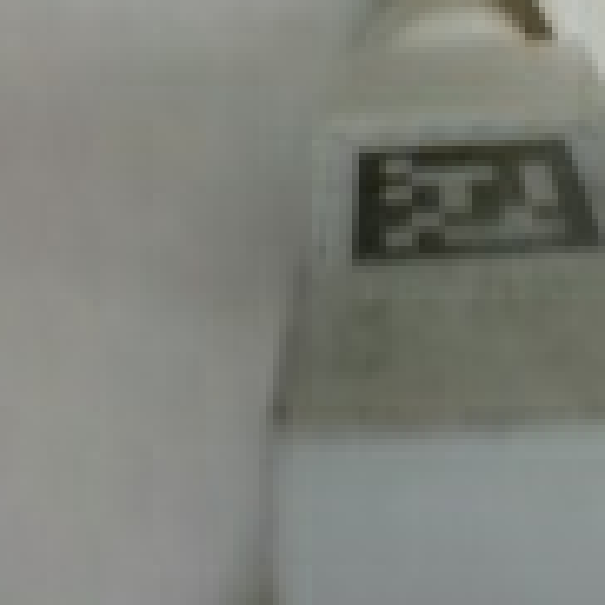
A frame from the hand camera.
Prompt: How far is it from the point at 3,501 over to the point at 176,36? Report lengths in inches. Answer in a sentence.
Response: The point at 176,36 lies at a distance from the point at 3,501 of about 1.8 inches.

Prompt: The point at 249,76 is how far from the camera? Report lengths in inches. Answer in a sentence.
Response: Measured from the camera, the point at 249,76 is 5.8 inches away.

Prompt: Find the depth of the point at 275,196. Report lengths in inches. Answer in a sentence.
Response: The estimated depth of the point at 275,196 from the camera is 5.9 inches.

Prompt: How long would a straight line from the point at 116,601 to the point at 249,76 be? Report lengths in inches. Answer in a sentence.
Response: In the real scene, the point at 116,601 and the point at 249,76 are separated by 1.9 inches, point to point.

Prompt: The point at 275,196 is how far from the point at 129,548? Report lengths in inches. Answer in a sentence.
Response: Going straight from the point at 129,548 to the point at 275,196 covers 1.4 inches.

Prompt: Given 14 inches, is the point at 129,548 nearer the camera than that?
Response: yep

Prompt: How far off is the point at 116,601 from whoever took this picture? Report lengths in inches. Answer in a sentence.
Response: Seen from the camera, the point at 116,601 lies at a depth of 6.3 inches.

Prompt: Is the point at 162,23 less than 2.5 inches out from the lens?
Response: nope

